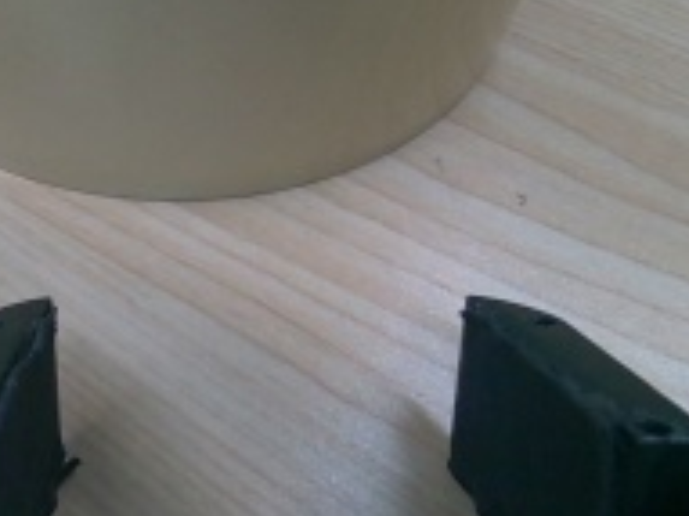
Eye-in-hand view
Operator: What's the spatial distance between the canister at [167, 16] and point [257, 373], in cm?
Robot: 5 cm
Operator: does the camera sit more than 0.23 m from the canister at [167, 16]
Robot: no
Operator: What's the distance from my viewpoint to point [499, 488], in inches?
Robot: 3 in
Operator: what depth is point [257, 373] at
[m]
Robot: 0.11 m
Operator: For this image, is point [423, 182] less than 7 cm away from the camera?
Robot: no
